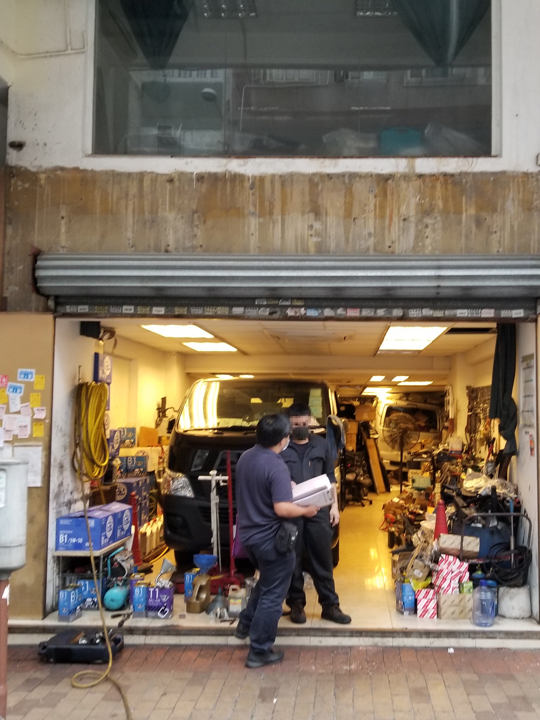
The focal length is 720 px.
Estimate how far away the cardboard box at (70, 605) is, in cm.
535.9
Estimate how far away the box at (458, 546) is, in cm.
576.8
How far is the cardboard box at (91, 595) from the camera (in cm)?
562.8
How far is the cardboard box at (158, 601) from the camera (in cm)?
542.2
